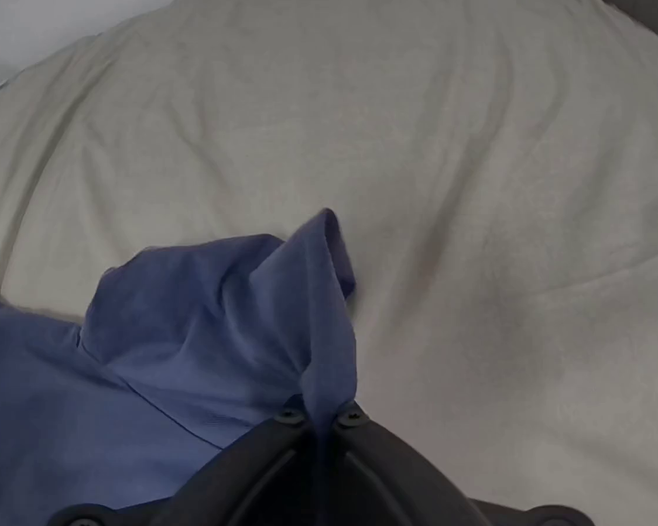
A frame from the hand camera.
### Camera-wise, the point at (x=564, y=51) or the point at (x=512, y=485), which is closer?
the point at (x=512, y=485)

### What's the distance to the point at (x=343, y=246) from the camera position? (Unit: inches)
roughly 7.6 in

### Could you work out the distance between the point at (x=343, y=246) and the point at (x=512, y=485)? (Unit: inches)
roughly 6.5 in

### Find the depth of the point at (x=400, y=10). (Unit: inches)
roughly 14.7 in

